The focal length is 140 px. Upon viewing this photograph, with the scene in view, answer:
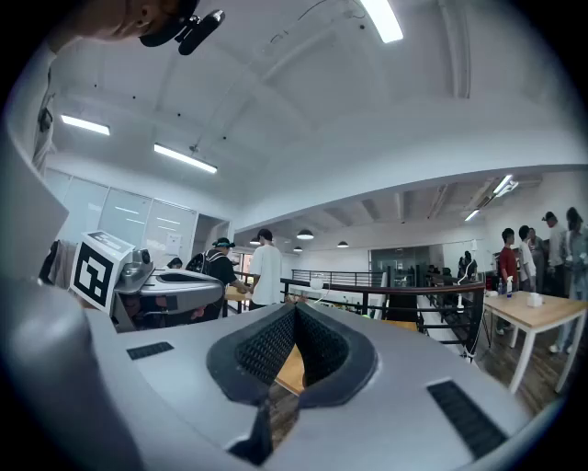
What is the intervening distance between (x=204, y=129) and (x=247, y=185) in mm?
2006

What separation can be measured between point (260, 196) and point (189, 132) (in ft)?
7.268

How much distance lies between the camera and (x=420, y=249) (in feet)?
15.652

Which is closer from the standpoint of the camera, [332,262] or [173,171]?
[173,171]

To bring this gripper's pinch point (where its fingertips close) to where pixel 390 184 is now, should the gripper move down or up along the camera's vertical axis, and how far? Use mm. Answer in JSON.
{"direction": "up", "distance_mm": 672}

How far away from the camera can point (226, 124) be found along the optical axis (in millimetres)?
2172

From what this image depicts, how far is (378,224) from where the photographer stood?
599.5 centimetres

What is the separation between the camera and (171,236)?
2.597 metres

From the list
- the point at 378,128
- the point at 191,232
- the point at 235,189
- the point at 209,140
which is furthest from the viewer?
the point at 235,189

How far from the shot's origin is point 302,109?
1.960 m

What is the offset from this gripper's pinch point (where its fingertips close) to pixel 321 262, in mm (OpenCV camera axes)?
(1498, 1472, 7450)

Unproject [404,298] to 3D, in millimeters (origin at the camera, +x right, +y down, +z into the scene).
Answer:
(4251, 2436, 4238)

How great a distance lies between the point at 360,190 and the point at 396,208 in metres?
4.611

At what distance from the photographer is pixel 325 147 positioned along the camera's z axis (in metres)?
2.241

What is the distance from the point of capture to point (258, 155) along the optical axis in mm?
3097

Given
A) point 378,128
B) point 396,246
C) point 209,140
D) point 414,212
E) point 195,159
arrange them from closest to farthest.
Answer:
1. point 378,128
2. point 195,159
3. point 209,140
4. point 414,212
5. point 396,246

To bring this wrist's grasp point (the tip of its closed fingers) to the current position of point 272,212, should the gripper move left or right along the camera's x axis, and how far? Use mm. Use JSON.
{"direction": "left", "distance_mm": 451}

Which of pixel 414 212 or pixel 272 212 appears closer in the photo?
pixel 272 212

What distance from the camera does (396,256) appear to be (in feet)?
17.886

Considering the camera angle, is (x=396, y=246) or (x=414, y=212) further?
(x=396, y=246)

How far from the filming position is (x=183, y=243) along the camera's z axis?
9.191 ft

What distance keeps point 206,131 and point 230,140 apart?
1.827 feet

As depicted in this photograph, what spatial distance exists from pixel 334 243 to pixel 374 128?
6.058 metres

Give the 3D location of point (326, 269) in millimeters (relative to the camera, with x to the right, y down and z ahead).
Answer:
(1751, 1833, 7294)

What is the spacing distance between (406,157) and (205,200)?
13.840 ft

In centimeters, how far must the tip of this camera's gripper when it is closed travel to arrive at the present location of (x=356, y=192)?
193.5

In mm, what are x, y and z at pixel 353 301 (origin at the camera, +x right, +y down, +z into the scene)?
(2707, 3031, 5746)
